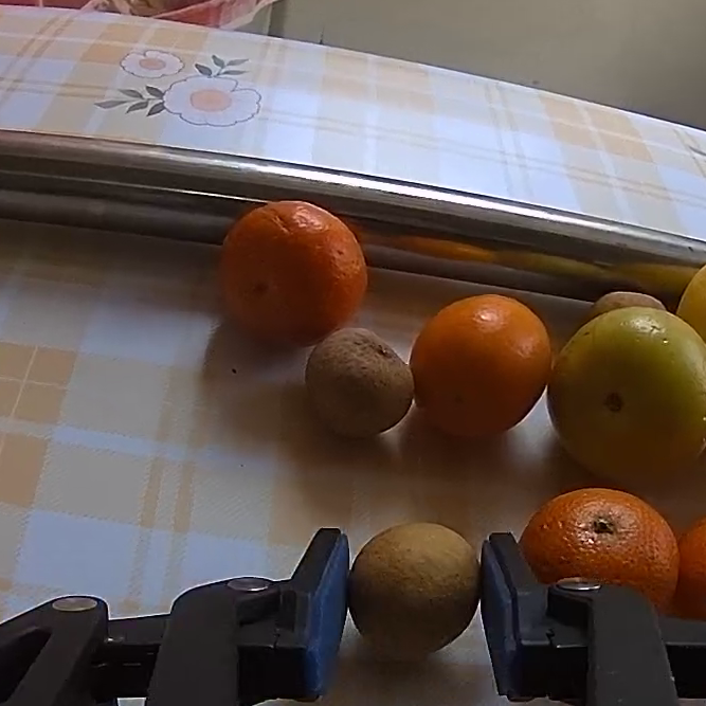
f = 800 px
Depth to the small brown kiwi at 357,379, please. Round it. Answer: about 0.19 meters
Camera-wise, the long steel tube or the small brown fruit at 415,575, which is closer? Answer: the small brown fruit
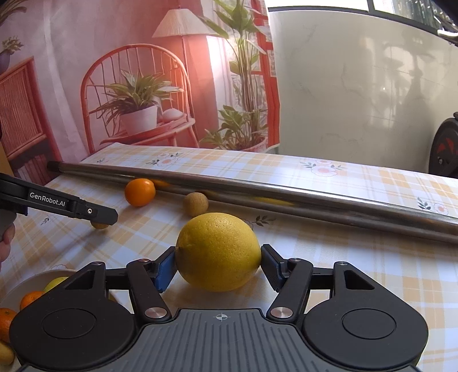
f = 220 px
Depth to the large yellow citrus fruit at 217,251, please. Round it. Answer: about 0.11 meters
